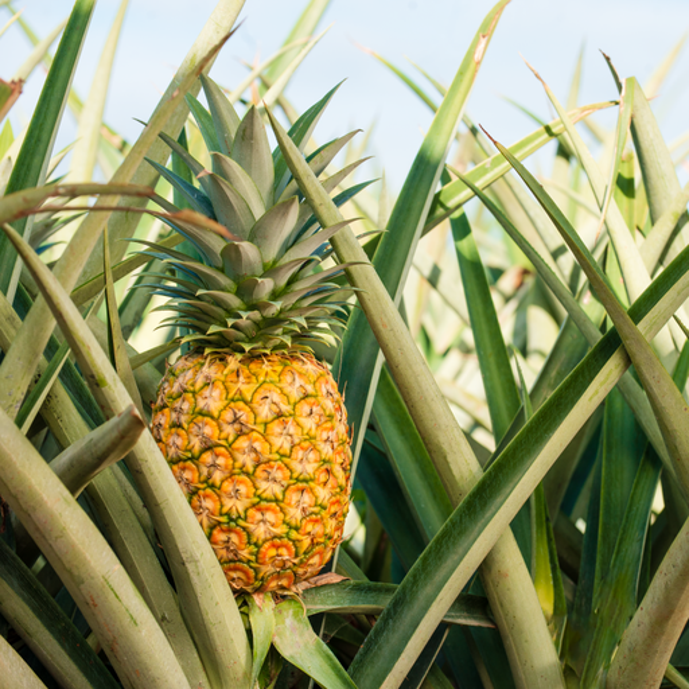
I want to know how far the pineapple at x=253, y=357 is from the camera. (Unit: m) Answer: Maybe 0.467 metres.
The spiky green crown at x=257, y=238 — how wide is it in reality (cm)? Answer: About 11.6 centimetres across.
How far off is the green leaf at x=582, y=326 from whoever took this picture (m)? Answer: I'd estimate 0.511 metres.
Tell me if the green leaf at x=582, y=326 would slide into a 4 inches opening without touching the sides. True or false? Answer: True.
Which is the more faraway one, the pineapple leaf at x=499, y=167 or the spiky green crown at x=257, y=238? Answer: It's the pineapple leaf.
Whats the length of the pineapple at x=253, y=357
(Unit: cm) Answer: Around 30.1 centimetres, longest side.
